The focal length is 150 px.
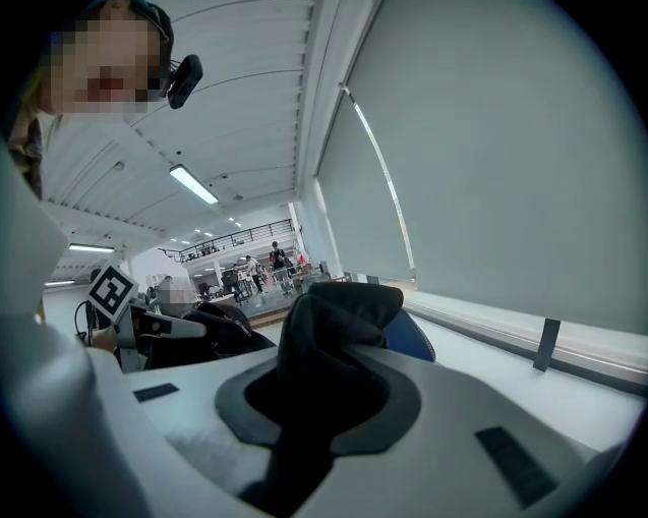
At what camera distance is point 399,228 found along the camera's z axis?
102.2cm

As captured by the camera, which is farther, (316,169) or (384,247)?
(316,169)

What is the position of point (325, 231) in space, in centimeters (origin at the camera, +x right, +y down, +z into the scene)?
(1.8, -48.7, 267.9)

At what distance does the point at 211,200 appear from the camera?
7.119ft

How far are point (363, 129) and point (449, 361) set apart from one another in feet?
5.606

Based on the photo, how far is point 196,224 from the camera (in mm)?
3103

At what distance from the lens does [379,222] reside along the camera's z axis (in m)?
1.229

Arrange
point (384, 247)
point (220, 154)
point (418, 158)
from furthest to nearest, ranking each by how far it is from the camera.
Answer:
point (220, 154), point (384, 247), point (418, 158)

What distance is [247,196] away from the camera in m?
3.184

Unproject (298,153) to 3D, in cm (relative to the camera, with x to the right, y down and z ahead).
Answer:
(-39.9, -167.1, 212.5)

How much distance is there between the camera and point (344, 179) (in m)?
1.638

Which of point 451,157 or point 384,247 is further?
point 384,247

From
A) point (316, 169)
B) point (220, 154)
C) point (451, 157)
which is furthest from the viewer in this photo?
point (316, 169)

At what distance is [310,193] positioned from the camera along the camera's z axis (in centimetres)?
271.9

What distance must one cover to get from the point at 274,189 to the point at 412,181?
126.60 inches

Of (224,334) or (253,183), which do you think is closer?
(224,334)

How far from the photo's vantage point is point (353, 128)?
3.734ft

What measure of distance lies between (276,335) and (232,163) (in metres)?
2.924

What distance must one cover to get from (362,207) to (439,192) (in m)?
0.846

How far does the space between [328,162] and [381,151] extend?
120.4 centimetres

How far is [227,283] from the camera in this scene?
4.009 metres

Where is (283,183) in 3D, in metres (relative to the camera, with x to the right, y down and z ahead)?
(-0.902, -1.678, 3.151)

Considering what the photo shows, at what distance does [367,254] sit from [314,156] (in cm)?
168.7
